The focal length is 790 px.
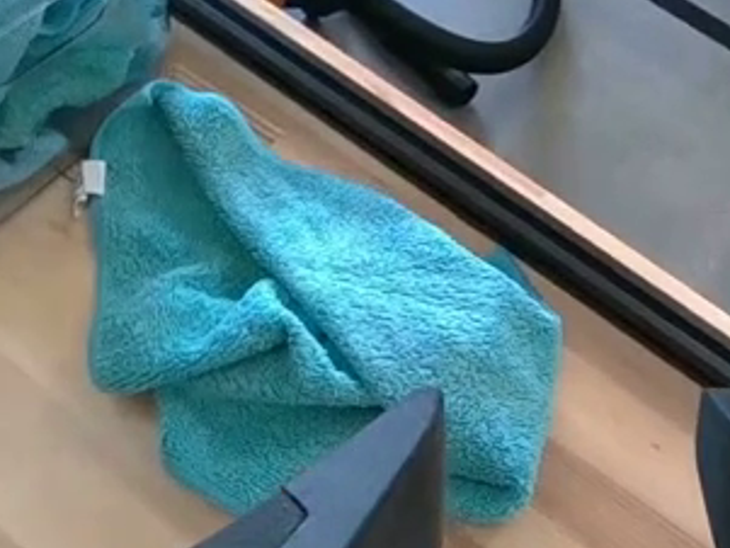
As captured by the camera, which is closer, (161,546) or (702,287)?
(161,546)

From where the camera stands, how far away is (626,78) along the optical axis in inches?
63.69

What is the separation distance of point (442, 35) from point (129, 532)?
1.188m

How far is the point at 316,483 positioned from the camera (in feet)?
0.252

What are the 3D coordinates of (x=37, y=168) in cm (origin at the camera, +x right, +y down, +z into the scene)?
(-15.0, -4.9, 40.3)

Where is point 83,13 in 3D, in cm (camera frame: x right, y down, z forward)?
(-11.9, -11.3, 37.0)

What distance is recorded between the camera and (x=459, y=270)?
1.171 feet

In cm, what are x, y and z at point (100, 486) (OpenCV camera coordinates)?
(-10.3, 8.5, 33.5)

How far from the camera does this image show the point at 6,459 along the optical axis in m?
0.341

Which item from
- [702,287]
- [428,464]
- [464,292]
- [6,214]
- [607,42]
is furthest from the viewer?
[607,42]

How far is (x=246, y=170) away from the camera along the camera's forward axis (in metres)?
0.396

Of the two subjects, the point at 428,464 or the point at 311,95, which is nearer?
the point at 428,464

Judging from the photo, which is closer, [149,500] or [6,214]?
[149,500]

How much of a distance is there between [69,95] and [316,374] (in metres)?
0.185

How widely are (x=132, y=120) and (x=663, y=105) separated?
4.616 feet

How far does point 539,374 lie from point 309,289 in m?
0.106

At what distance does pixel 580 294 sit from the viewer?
14.70 inches

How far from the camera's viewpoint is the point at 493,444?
0.312 metres

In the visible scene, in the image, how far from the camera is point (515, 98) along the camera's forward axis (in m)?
1.577

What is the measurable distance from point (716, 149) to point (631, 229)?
302 millimetres

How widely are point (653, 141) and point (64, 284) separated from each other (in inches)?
54.43

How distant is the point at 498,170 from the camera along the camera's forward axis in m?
0.402

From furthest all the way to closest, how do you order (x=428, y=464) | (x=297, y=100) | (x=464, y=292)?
(x=297, y=100), (x=464, y=292), (x=428, y=464)
